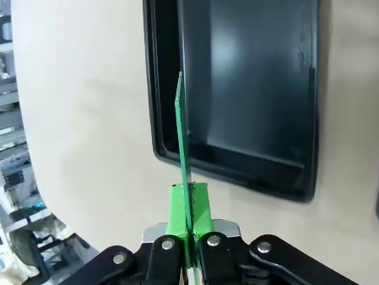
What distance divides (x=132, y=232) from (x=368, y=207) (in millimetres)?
298

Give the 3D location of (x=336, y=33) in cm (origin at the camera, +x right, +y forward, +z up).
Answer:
(9.0, 16.3, 6.6)

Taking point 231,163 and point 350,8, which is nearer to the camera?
point 350,8

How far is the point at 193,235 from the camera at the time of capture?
0.379 feet

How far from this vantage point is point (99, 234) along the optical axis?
1.516 ft

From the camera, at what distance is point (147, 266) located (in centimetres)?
9.8

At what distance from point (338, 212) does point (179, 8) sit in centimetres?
19.8

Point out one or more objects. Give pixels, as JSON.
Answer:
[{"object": "BCB", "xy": [181, 137]}]

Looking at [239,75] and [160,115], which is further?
[160,115]

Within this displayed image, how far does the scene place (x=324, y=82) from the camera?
17.8cm

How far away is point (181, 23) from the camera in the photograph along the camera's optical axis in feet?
0.765

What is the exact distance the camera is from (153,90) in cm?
23.8

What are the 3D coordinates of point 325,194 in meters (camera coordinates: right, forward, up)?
(0.096, 0.200, -0.038)

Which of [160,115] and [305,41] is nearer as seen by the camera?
[305,41]

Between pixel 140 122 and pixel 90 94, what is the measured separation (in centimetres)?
9.5

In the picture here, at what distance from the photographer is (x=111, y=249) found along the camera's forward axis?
10.3cm

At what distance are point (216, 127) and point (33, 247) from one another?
2.713 m

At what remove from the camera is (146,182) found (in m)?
0.333
